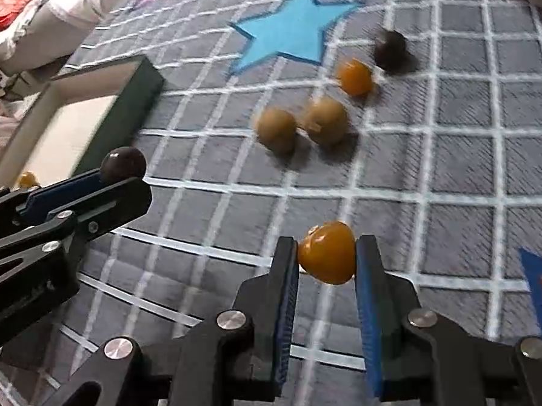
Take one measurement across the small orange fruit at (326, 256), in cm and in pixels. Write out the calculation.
True span ~ 2.0 cm
Endpoints: (326, 222), (326, 282)
Span in the image = 282 - 222 = 60 px
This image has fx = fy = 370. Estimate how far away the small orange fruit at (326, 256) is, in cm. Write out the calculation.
Distance from the camera = focal length * true span / span in the image = 370 * 2.0 / 60 = 12.3 cm
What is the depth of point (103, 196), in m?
0.145
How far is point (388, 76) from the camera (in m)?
0.237
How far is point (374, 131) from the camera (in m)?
0.215
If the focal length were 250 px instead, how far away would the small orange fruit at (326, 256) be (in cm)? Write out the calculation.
Distance from the camera = focal length * true span / span in the image = 250 * 2.0 / 60 = 8.3 cm
